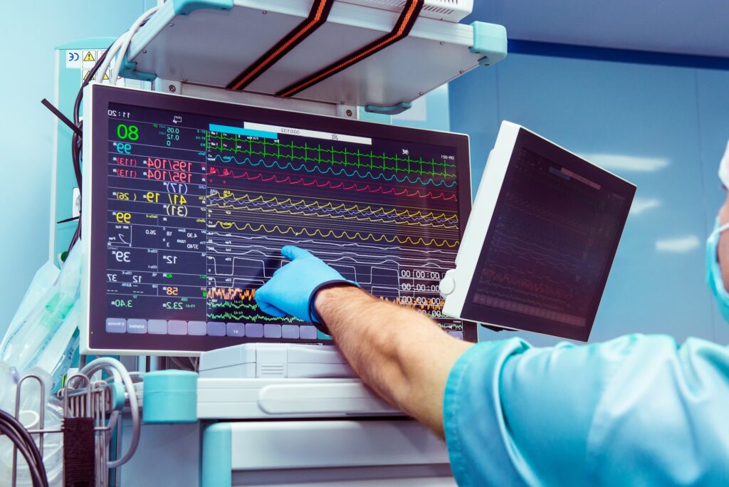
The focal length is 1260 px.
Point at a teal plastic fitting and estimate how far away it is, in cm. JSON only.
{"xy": [170, 397], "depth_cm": 126.5}
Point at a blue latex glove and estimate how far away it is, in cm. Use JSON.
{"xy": [296, 285], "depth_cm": 151.3}
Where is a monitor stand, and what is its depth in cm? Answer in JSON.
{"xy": [275, 362], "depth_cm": 137.7}
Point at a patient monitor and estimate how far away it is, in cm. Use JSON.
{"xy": [248, 207], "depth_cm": 162.0}
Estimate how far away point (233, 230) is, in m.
1.606
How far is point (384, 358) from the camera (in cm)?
131.1
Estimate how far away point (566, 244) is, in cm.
170.9
